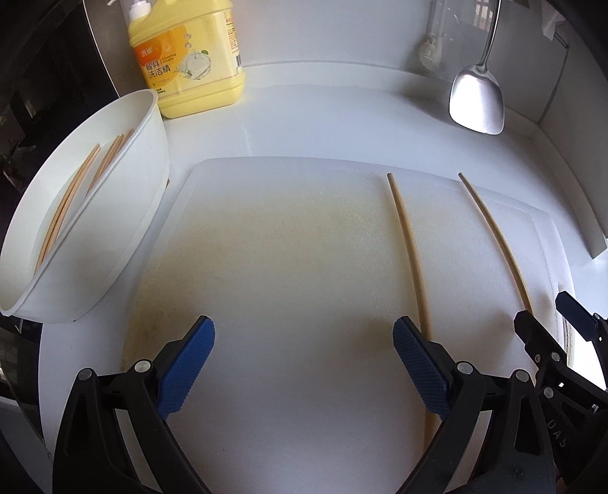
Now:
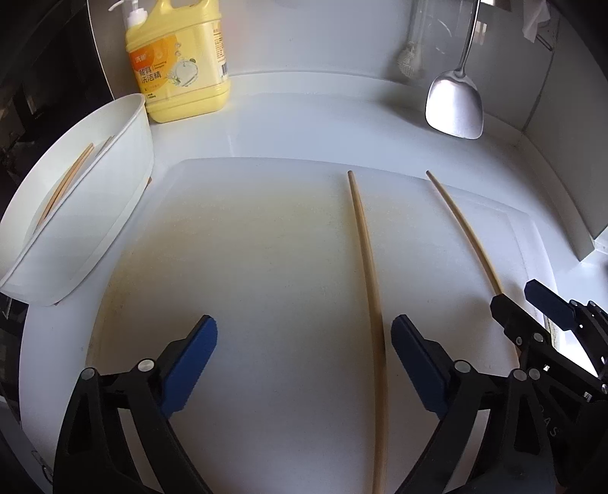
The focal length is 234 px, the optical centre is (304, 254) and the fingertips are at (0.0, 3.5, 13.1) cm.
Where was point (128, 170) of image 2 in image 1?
[144, 174]
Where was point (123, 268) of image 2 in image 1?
[149, 284]
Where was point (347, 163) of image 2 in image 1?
[380, 163]
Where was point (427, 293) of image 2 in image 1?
[466, 299]
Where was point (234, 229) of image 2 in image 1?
[273, 239]
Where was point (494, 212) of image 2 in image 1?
[518, 213]
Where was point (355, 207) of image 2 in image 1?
[399, 212]
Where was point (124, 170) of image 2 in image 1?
[141, 175]
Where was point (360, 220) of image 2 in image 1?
[405, 227]
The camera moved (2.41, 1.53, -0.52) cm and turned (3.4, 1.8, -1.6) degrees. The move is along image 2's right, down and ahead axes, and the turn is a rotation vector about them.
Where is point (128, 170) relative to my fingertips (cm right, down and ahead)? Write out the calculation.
Same point in image 1: (144, 174)
Lens distortion: too large to triangulate
Estimated depth ≈ 14.5 cm
Right of the camera ≈ -14.8 cm
Down from the camera ≈ -7.1 cm
Offset = (right, down, depth) − fingertips = (-14.8, -7.1, 14.5) − (0.0, 3.5, 13.1) = (-14.8, -10.6, 1.4) cm
Would the fingertips close on that exact spot? no
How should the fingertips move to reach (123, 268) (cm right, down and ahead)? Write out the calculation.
Same point in image 1: (149, 284)
Lens distortion: large, but it has little effect on this depth
Corrected for the turn = (149, 284) rotated by (-3.4, -1.8, 1.6) degrees = (136, 294)
Parallax in y = 294 − 268 = 26 px
Pixels from centre = 294 − 254 = 40 px
Depth = (focal length × move down − pixels from centre × move ahead) ÷ parallax = (234 × 1.53 − 40 × (-0.52)) ÷ 26 = (358.02 − (-20.8)) ÷ 26 = 378.82 ÷ 26 = 14.6 cm
Right of the camera ≈ -14.5 cm
Down from the camera ≈ 1.1 cm
Offset = (right, down, depth) − fingertips = (-14.5, 1.1, 14.6) − (0.0, 3.5, 13.1) = (-14.5, -2.4, 1.5) cm
Would the fingertips close on that exact spot? no
